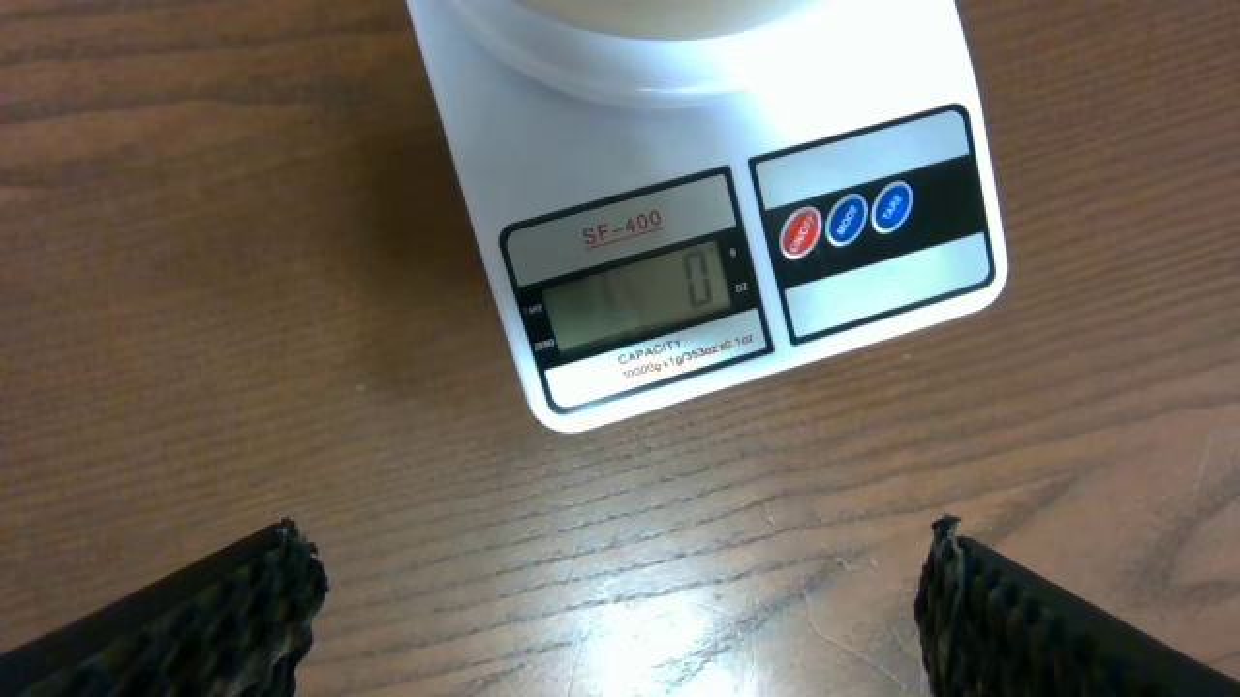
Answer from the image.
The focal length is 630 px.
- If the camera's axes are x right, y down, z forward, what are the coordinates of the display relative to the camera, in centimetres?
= (0.2, -1.4, 18.0)
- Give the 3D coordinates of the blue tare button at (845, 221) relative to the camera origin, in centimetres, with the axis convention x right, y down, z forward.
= (6.4, -3.7, 18.4)
